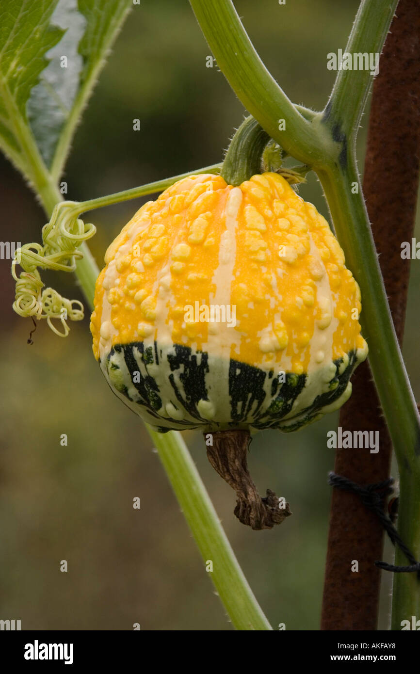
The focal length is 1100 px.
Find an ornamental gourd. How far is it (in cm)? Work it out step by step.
Location: (228, 310)
Endpoints: (98, 278), (365, 342)
Span in pixels = √((365 - 98)² + (342 - 278)²) = 275 px
True span ≈ 8.9 cm
Distance from the camera = focal length · true span / span in pixels = 1100 · 8.9 / 275 = 35.6 cm
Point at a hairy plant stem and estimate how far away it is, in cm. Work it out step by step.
Location: (245, 152)
Endpoints: (232, 184), (257, 121)
Span in pixels = √((257 - 232)² + (184 - 121)²) = 68 px
True span ≈ 2.3 cm
Distance from the camera = focal length · true span / span in pixels = 1100 · 2.3 / 68 = 37.2 cm
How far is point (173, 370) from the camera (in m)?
0.36
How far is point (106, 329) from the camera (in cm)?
36.8
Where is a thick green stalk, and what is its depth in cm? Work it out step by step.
Location: (208, 534)
Endpoints: (148, 426), (252, 629)
Span in pixels = √((252 - 148)² + (629 - 426)²) = 228 px
True span ≈ 9.0 cm
Distance from the camera = focal length · true span / span in pixels = 1100 · 9.0 / 228 = 43.4 cm
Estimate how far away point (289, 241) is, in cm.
35.7
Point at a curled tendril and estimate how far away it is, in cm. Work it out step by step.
Location: (52, 259)
Endpoints: (38, 320), (68, 201)
Span in pixels = √((68 - 38)² + (320 - 201)²) = 123 px
True span ≈ 4.5 cm
Distance from the camera = focal length · true span / span in pixels = 1100 · 4.5 / 123 = 40.2 cm
